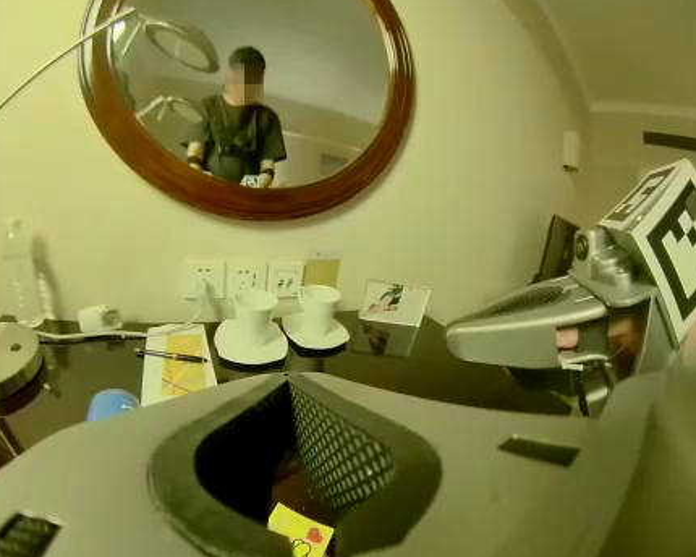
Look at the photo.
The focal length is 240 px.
Which one is less deep in the scene, the spot at pixel column 114, row 321 or the spot at pixel column 408, row 204?
the spot at pixel column 114, row 321
What's the depth to the spot at pixel column 285, row 63, in inches?
~15.2 in
Quick one: depth of the spot at pixel column 356, row 276, in inches?
~26.9 in
What distance is the spot at pixel column 335, row 91 from the camera at, in inches?
~18.4 in
Can you measure the spot at pixel column 62, row 250 to the spot at pixel column 224, row 255, in inches?
~13.3 in
What's the camera's distance to the spot at pixel column 62, row 250, in inches?
~10.3 in
How far is the spot at pixel column 224, row 255 from where the picture was taken, in inches?
~18.2 in
Estimate the true distance between the spot at pixel column 285, row 63 and the spot at pixel column 408, row 204. [inches]
~19.4 in
